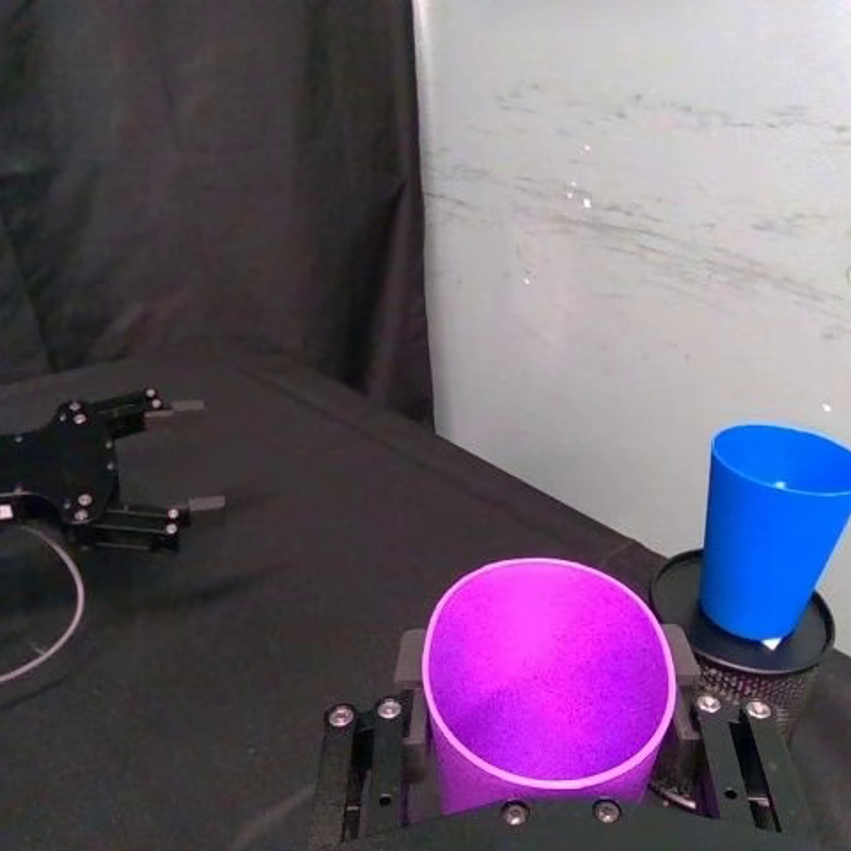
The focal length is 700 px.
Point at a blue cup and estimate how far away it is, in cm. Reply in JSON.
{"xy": [766, 495], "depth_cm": 26.9}
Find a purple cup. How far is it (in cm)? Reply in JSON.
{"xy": [546, 656], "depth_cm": 16.9}
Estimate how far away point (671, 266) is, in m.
0.744
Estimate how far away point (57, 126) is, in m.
0.672
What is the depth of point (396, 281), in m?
0.991
